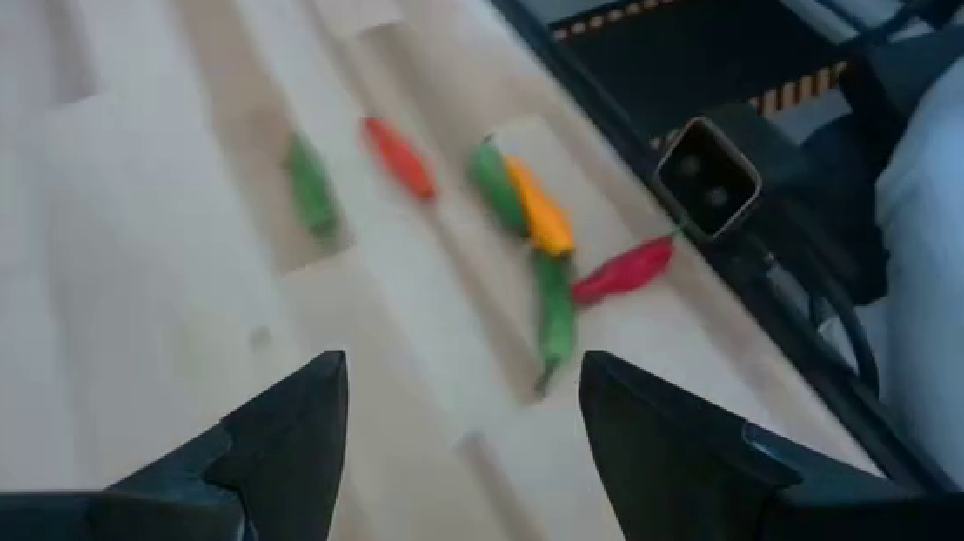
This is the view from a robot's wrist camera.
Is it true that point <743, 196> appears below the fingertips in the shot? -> no
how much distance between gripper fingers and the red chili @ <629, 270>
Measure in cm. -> 16.5
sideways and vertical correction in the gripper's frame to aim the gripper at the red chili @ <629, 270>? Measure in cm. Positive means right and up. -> [8.5, -2.5]
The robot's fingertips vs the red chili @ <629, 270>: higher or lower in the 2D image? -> lower
